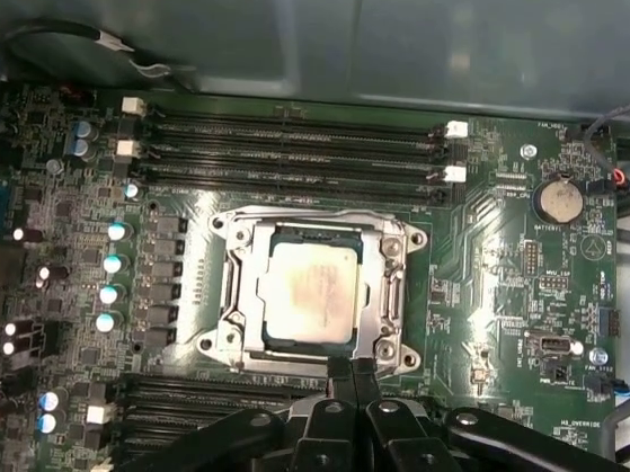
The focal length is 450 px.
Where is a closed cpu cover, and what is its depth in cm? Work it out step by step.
Location: (387, 288)
Edges: (300, 375), (310, 210)
Size in the image = sqrt((310 - 300)^2 + (375 - 210)^2) = 165 px
Physical size: about 7.5 cm
Depth = focal length * physical size / size in the image = 450 * 7.5 / 165 = 20.5 cm
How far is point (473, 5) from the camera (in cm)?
13.2
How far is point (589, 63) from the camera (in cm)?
16.3
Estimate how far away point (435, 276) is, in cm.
20.9
